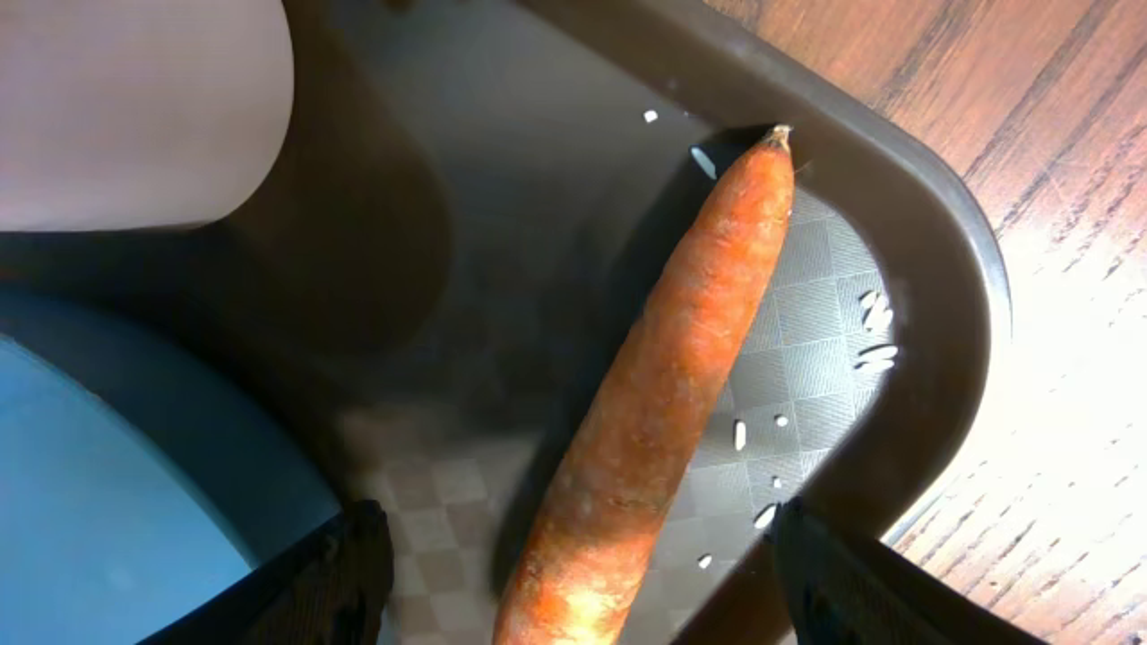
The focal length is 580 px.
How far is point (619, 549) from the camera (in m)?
0.113
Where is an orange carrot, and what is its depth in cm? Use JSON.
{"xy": [599, 520], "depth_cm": 11.2}
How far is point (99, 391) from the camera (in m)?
0.101
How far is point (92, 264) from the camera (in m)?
0.143
